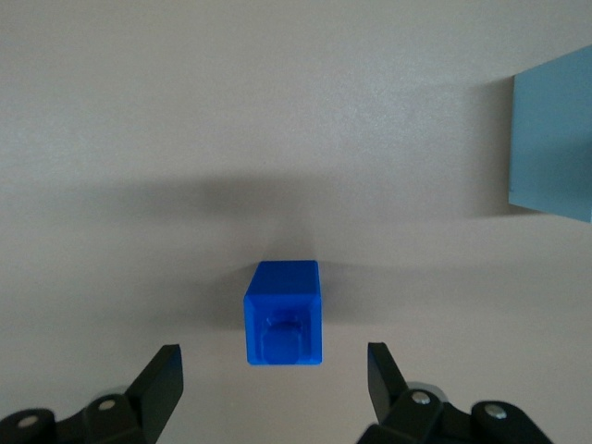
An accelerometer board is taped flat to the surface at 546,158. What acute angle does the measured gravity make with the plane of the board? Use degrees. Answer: 1
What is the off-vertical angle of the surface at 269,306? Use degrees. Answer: 82
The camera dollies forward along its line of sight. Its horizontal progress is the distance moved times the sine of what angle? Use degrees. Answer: 11
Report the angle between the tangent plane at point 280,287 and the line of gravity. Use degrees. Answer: 1
